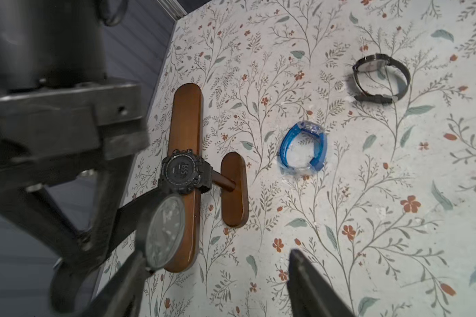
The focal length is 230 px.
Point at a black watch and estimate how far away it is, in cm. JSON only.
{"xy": [370, 63], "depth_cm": 33.4}
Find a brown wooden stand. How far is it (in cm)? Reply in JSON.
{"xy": [185, 133], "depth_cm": 31.8}
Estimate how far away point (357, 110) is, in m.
0.337
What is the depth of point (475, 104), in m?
0.261
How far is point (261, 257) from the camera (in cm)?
33.9
